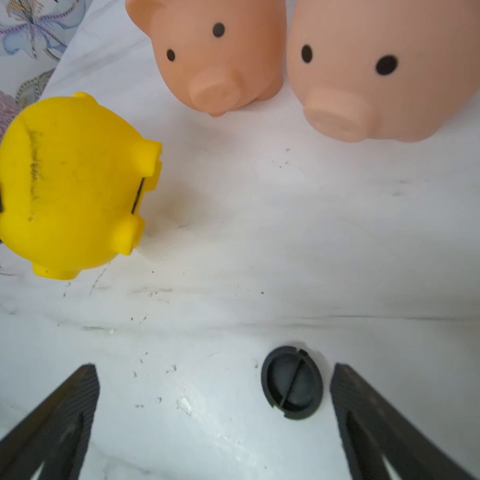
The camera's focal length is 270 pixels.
Does the TCP fall short of the peach-pink piggy bank at (390, 64) after 5 cm along its heading? Write 1 for yes and 0 for no. -> 1
In the gripper frame, how far must I translate up or down so I'm aligned with the peach-pink piggy bank at (390, 64)? -> up 9.5 cm
Estimate how far the peach-pink piggy bank at (390, 64) sits to the left or right of the gripper tips. -> right 7.2 cm
